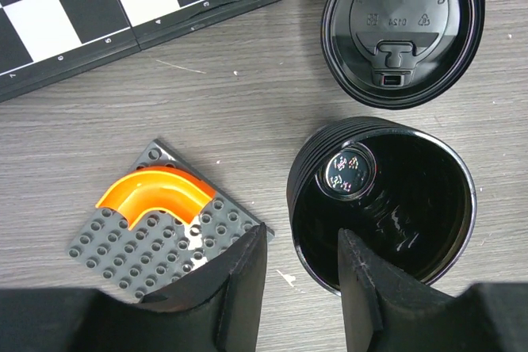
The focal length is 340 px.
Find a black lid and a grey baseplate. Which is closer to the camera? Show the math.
Black lid: pixel (399, 44), depth: about 21.1 cm
Grey baseplate: pixel (142, 258), depth: about 29.6 cm
Comparison: 21.1 < 29.6
Answer: black lid
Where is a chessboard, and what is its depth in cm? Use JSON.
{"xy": [41, 40], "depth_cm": 23.0}
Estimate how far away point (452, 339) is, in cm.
4.1
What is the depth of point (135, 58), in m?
0.257
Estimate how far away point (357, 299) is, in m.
0.087
